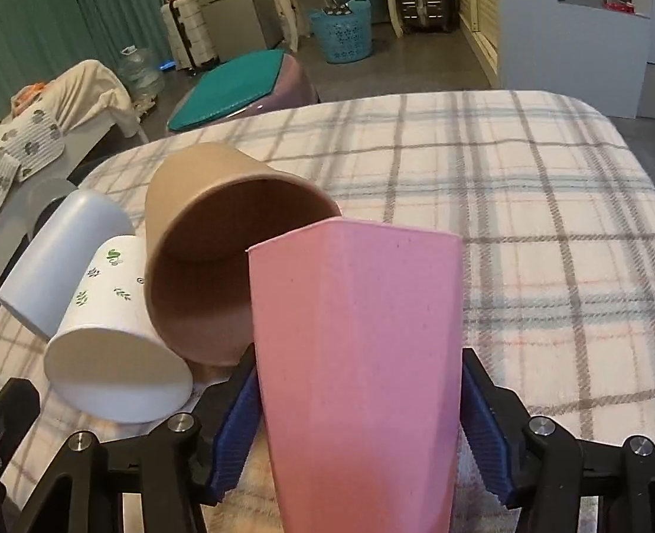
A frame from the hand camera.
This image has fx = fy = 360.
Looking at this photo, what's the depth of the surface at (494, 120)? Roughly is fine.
approximately 0.24 m
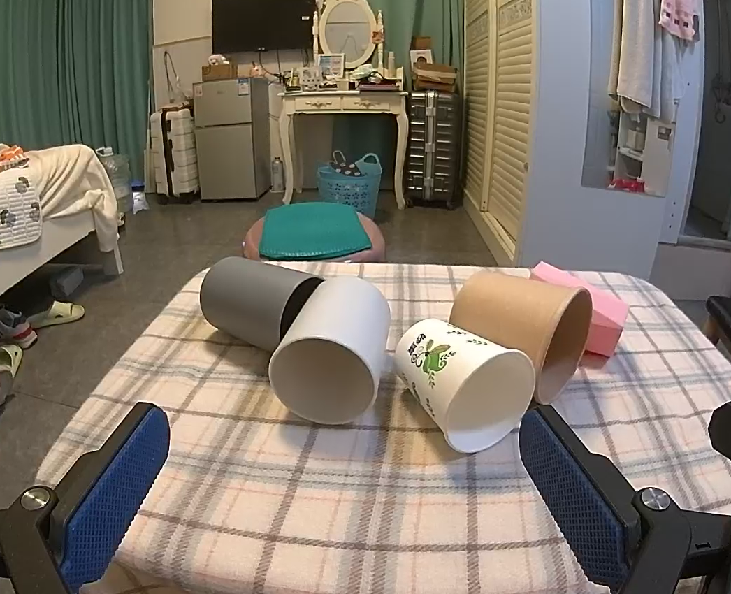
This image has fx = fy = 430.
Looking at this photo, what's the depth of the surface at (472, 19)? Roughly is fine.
approximately 2.12 m
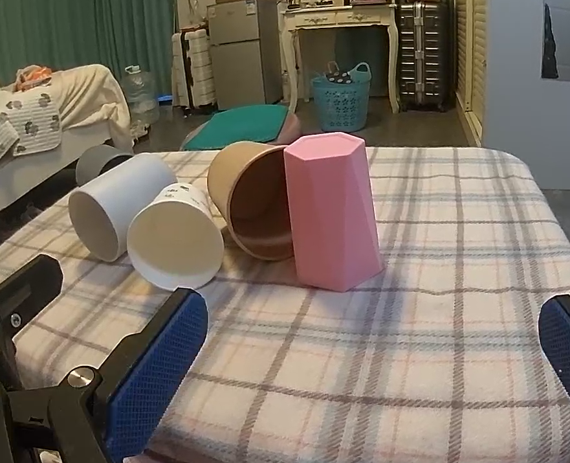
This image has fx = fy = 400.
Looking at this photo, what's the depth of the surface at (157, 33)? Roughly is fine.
approximately 3.14 m
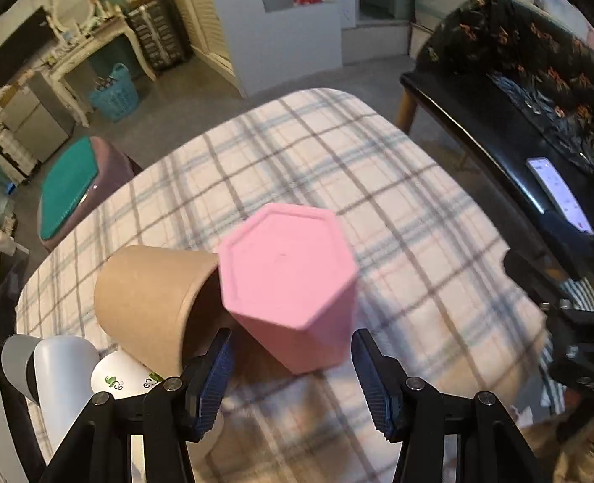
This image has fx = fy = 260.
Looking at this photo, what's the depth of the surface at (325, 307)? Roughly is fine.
approximately 0.08 m
